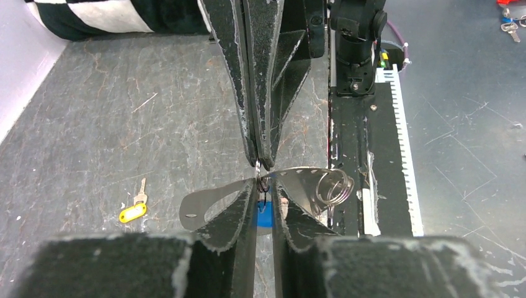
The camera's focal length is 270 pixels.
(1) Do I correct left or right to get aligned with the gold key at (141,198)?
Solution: left
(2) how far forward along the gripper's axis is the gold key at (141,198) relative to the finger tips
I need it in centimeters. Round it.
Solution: 15 cm
